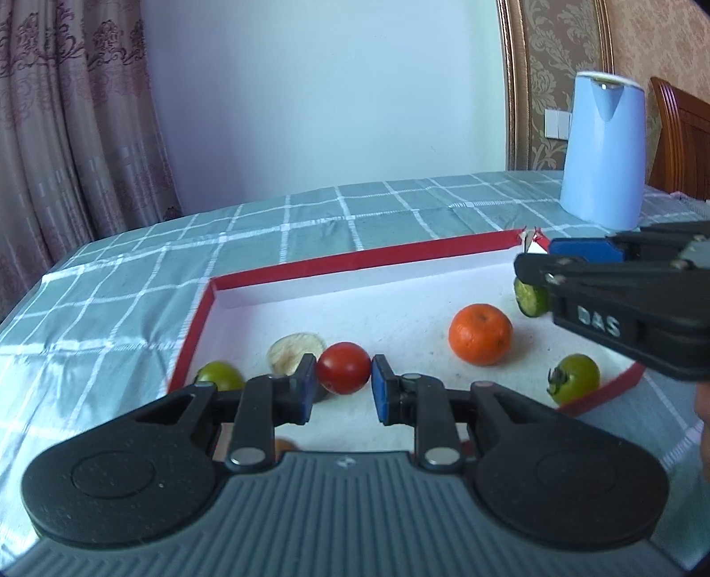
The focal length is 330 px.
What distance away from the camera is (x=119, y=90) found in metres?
0.783

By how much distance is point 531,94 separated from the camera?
767 mm

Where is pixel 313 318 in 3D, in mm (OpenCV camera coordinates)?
(-35, 25, 277)

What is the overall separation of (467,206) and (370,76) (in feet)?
2.316

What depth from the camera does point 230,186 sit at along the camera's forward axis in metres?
1.152

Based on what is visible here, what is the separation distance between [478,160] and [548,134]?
266 millimetres

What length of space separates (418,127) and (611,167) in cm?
73.3

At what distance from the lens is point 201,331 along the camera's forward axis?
24.3cm

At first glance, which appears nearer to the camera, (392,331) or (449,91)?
(392,331)

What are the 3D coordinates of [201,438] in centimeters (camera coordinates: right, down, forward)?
(-3.8, 3.8, 7.1)

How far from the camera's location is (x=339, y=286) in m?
0.305

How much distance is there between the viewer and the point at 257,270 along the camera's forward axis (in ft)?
0.957

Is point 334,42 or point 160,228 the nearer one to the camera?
point 160,228

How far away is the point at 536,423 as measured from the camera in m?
0.067

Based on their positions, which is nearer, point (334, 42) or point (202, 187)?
point (334, 42)

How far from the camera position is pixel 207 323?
25.8 cm

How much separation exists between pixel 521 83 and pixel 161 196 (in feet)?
4.346

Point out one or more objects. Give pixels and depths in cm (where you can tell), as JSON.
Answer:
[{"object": "red-rimmed tray", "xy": [355, 266], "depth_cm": 30.1}, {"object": "eggplant chunk", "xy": [296, 353]}, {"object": "red cherry tomato", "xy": [344, 374], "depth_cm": 14.2}, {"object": "orange", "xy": [480, 334], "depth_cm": 20.4}]
